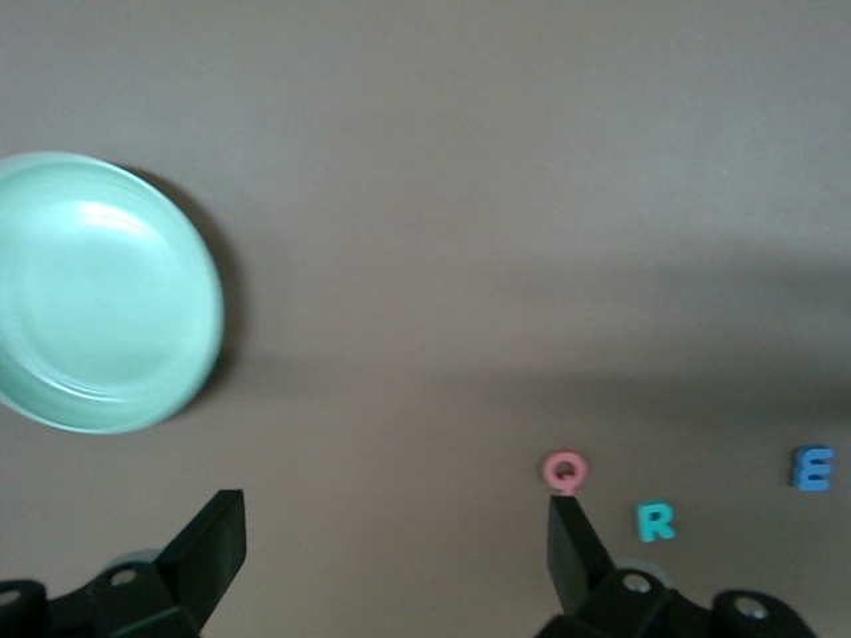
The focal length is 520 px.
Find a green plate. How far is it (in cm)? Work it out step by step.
Pixel: (111, 289)
Edges: (111, 165), (111, 432)
Size in the image = 432 − 165 = 267 px
Real size ≈ 19.3 cm
Distance from the camera = focal length × real size ÷ size in the image = 520 × 19.3 ÷ 267 = 37.6 cm
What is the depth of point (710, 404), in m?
0.406
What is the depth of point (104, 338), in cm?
38.5
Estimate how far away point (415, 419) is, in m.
0.405
